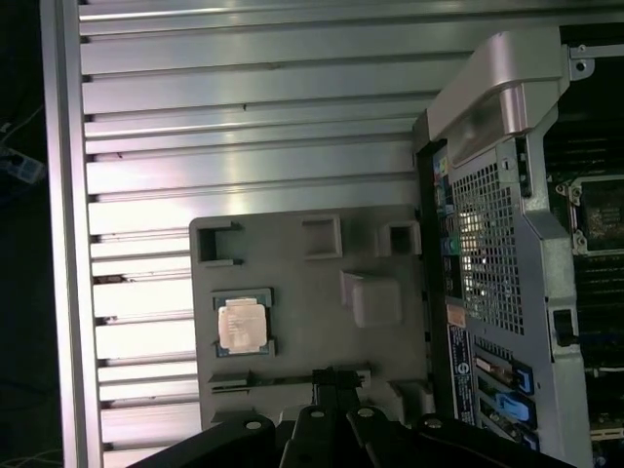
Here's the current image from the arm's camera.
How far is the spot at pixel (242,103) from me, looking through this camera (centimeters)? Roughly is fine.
The depth is 38 cm.
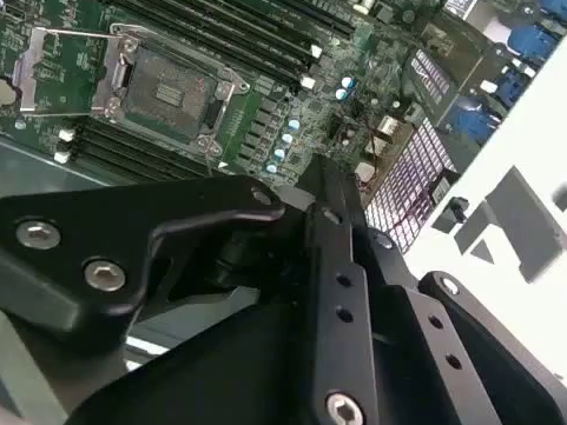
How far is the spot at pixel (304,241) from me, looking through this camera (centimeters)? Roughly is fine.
The depth is 11 cm.
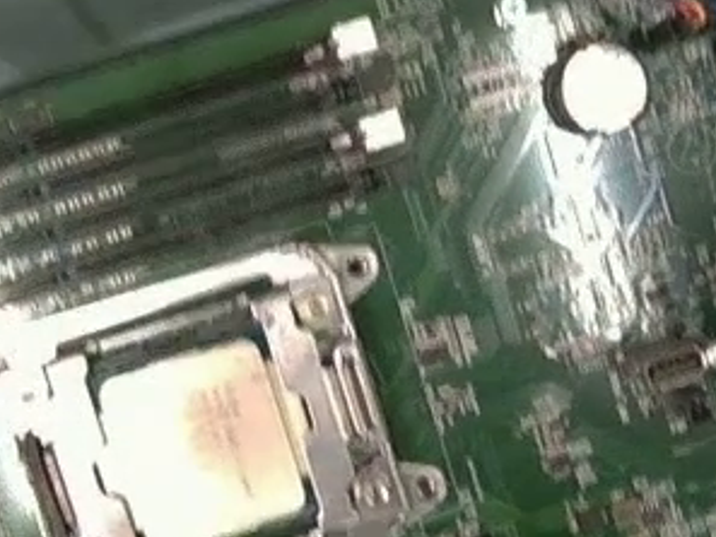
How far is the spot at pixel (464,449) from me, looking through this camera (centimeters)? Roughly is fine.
The depth is 24 cm.
